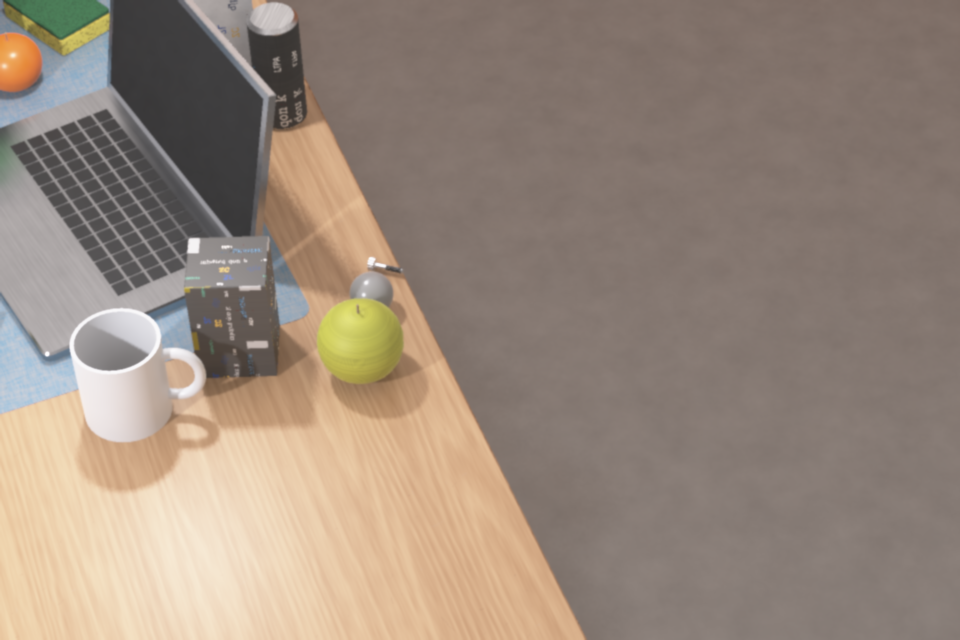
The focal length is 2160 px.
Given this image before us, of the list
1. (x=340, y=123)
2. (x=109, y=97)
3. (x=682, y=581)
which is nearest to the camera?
(x=109, y=97)

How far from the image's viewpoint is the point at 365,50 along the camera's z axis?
3.776m

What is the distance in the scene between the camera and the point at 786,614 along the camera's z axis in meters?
2.913

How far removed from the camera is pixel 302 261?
2.152m

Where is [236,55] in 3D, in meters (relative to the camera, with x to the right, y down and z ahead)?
(-0.230, -0.250, 2.043)

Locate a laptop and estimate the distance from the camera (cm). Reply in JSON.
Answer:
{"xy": [132, 174], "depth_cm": 222.8}

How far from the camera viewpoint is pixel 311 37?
3805 mm

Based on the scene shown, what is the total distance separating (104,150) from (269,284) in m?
0.358

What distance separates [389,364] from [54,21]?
0.657 meters

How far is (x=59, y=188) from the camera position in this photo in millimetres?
2216

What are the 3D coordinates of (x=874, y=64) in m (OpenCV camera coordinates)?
(0.679, -0.440, 3.724)

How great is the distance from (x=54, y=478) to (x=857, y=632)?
51.81 inches

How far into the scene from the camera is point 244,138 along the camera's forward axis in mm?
2067

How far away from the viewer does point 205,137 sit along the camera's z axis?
7.032 feet

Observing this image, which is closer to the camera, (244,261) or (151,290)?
(244,261)

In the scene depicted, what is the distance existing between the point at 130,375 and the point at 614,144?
1.777m

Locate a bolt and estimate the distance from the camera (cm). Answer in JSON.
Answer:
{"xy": [375, 265], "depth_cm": 213.3}

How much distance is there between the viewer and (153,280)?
211.8cm

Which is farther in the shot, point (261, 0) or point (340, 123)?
point (340, 123)
